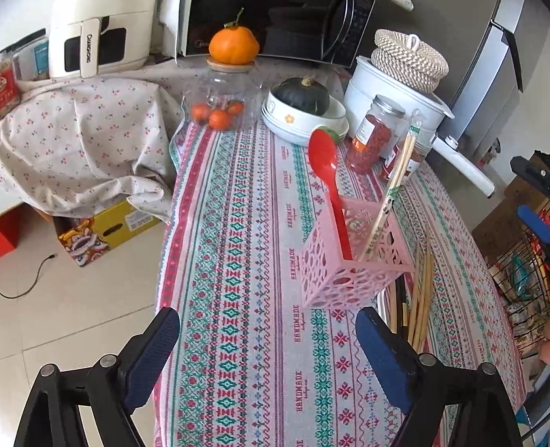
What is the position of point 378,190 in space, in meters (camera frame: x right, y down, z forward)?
(0.188, -0.063, 0.412)

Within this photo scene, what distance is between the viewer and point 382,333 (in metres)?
0.085

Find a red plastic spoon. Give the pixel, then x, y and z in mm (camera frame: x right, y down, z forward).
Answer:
(332, 183), at (50, -35, 206)

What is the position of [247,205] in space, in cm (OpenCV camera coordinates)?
(-3.5, -2.3, 31.5)

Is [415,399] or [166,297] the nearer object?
[415,399]

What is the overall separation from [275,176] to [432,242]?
295 millimetres

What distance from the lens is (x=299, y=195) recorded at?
34.9 centimetres

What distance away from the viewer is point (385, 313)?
25.8 centimetres

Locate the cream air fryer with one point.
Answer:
(98, 29)

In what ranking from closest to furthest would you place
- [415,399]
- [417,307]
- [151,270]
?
[415,399], [417,307], [151,270]

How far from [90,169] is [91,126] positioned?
98mm

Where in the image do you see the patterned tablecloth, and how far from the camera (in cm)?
(245, 333), 21.3 cm

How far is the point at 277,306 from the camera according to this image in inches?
9.40

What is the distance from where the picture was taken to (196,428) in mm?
143

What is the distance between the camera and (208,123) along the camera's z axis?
402 mm

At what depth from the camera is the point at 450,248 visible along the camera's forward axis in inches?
14.52

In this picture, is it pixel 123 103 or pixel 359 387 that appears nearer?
pixel 359 387

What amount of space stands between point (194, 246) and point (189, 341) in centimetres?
10.6

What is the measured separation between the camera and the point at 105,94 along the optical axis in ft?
1.068

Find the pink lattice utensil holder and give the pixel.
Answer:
[349,265]

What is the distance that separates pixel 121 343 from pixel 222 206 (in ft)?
1.341
